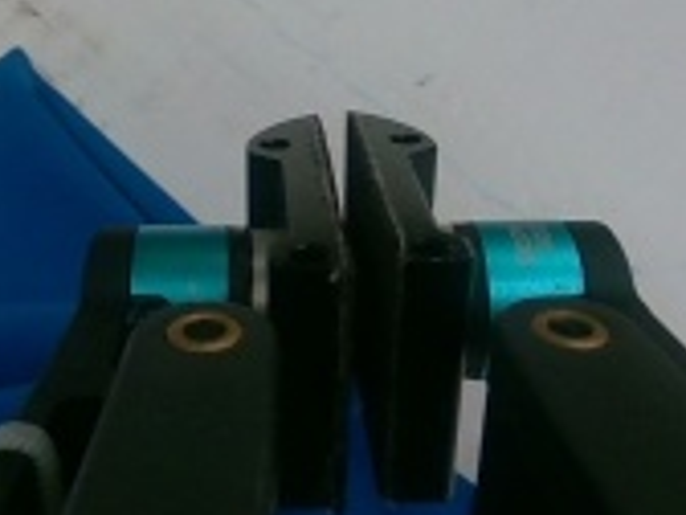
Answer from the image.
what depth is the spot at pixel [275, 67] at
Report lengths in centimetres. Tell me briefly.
About 20.8 centimetres from the camera.
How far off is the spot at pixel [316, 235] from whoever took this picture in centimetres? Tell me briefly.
Close to 9.2 centimetres.
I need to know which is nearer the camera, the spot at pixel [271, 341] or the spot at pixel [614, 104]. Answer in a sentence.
The spot at pixel [271, 341] is closer.
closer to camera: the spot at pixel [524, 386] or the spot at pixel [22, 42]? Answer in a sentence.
It's the spot at pixel [524, 386].
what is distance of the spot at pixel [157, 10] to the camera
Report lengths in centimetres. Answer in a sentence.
It's 21.6 centimetres away.
